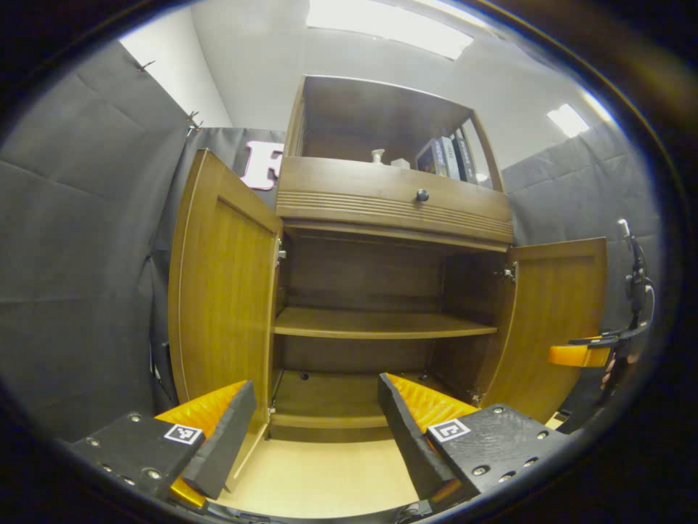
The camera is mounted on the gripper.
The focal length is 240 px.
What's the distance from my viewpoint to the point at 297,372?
approximately 729 mm

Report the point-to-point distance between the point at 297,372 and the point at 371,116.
approximately 1091 mm

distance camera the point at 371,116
approximately 700 mm

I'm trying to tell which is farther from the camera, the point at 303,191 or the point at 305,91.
the point at 305,91

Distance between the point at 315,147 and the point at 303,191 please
approximately 499 mm

